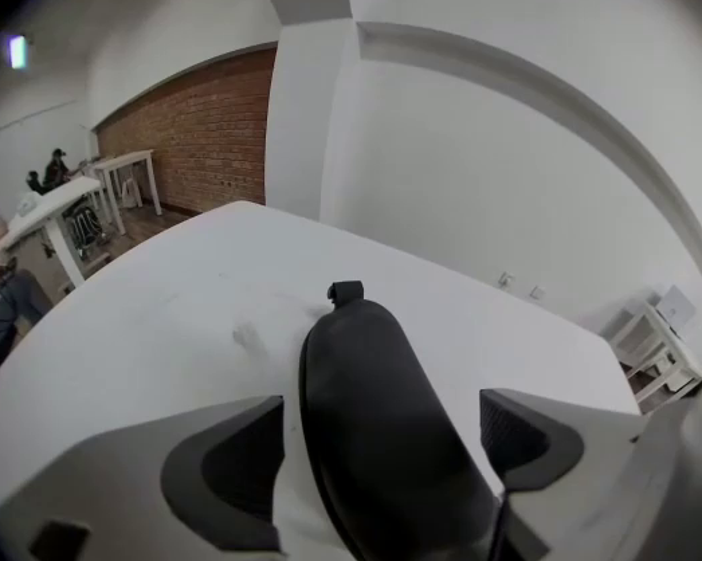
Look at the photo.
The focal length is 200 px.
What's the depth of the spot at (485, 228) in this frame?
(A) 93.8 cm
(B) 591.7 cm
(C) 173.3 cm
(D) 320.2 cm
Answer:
(A) 93.8 cm
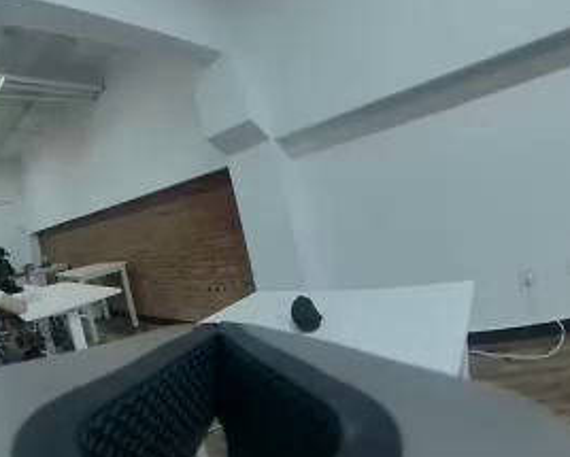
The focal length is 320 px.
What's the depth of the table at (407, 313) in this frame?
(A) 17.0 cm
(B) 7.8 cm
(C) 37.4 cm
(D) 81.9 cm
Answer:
(D) 81.9 cm
